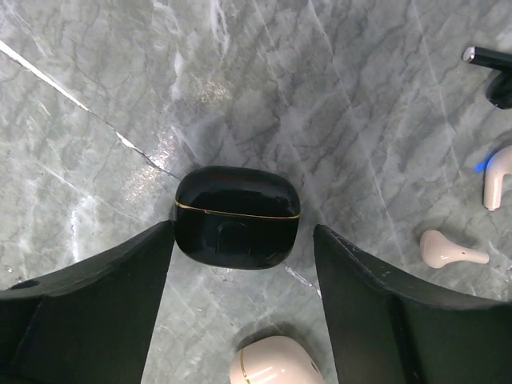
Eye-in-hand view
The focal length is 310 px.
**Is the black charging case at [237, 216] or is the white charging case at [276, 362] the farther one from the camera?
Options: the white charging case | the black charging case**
the white charging case

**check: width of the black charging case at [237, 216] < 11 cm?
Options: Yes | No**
Yes

